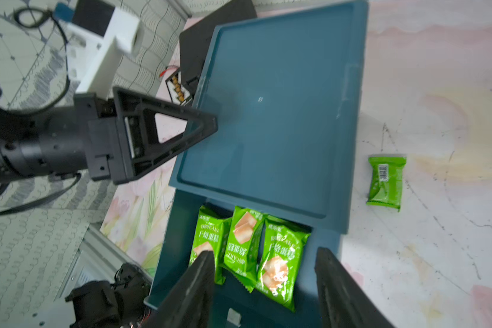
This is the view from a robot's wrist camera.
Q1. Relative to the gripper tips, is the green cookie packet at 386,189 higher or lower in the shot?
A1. Higher

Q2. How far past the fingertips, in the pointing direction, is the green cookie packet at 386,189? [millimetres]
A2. Approx. 193 millimetres

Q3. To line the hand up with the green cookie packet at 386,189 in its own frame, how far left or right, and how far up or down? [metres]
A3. 0.195 metres to the right, 0.108 metres down

